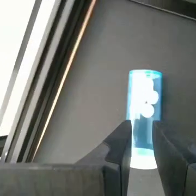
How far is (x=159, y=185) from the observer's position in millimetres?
121

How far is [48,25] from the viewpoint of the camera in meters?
0.153

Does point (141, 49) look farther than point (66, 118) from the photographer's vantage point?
No

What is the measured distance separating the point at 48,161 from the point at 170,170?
128mm

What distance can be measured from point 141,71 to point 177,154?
0.220ft

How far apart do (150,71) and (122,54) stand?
0.112 ft

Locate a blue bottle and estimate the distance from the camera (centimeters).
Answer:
(143, 103), 11.3 centimeters

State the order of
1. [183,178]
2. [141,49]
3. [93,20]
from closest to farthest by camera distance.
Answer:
[183,178], [141,49], [93,20]

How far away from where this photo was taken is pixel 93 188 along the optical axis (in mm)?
37

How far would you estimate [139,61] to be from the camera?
13.2 centimetres

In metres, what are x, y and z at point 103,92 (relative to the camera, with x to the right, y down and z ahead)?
(0.005, -0.004, 0.147)

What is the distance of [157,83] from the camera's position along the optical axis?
11.4 centimetres

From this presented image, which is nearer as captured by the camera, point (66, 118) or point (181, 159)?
point (181, 159)

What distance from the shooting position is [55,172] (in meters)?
0.037

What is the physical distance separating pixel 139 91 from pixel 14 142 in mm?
125

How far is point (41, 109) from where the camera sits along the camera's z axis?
0.167m

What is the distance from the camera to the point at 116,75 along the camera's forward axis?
141 mm

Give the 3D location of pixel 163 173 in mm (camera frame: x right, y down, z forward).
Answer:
(32, 37, 83)
